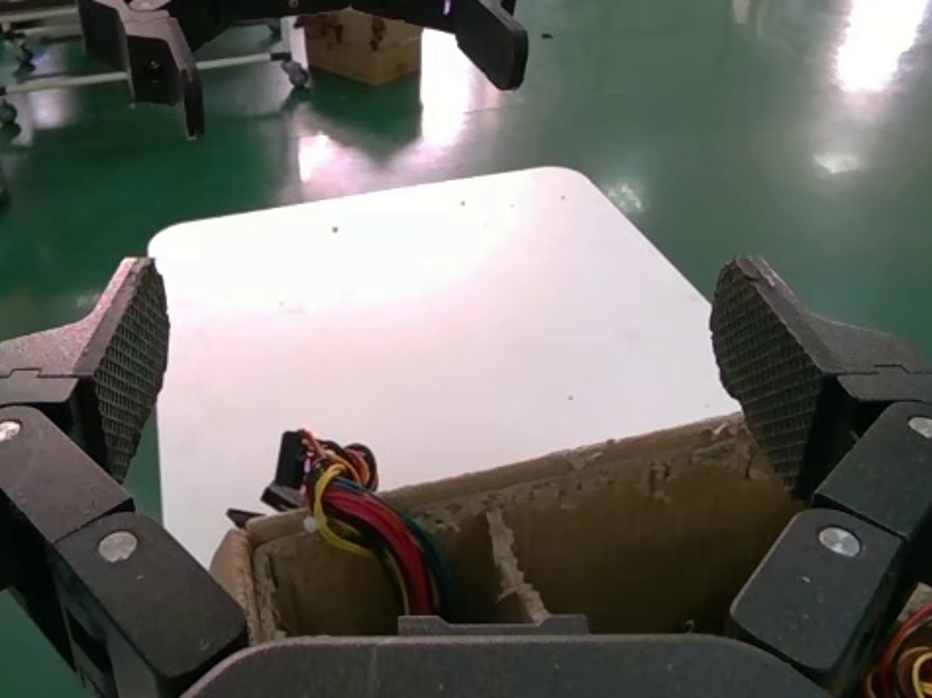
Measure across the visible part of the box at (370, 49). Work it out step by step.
True size ≈ 47.4 cm
Endpoints: (307, 34), (420, 61)
Apparent size = √((420 − 307)² + (61 − 34)²) = 116 px
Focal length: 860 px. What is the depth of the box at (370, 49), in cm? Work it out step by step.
Distance = focal length × true size ÷ apparent size = 860 × 47.4 ÷ 116 = 351.4 cm
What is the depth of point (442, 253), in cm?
93.3
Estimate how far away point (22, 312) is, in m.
2.078
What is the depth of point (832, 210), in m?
2.344
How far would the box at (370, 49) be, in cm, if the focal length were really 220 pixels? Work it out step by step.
Distance = focal length × true size ÷ apparent size = 220 × 47.4 ÷ 116 = 89.9 cm
